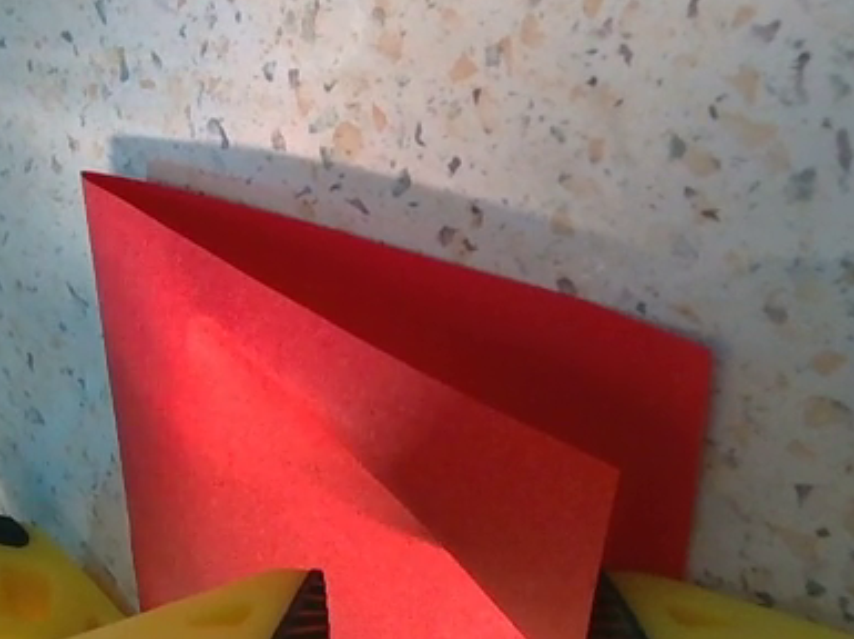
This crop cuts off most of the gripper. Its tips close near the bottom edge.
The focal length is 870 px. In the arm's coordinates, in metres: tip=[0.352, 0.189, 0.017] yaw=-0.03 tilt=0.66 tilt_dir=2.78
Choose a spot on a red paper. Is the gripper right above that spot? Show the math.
Red paper: at (404, 422)
Spot straight below the gripper: (493, 585)
Error right in the picture ≈ -0.012 m
Error up in the picture ≈ 0.017 m
Picture right, in the arm's axes = (cos(yaw), sin(yaw)) = (cos(-0.03), sin(-0.03)) = (1.000, -0.030)
Picture up, in the arm's axes = (-sin(yaw), cos(yaw)) = (0.030, 1.000)
Move = error right * picture right + error up * picture up = -0.012 * (1.000, -0.030) + 0.017 * (0.030, 1.000) = (-0.011, 0.017) m
New position = tip + move = (0.352, 0.189) + (-0.011, 0.017) = (0.341, 0.206) m
Distance to move = sqrt((-0.011)^2 + 0.017^2) = 0.02025 m
Lined up (within 0.02 m)? 0.02025 >= 0.02, so no
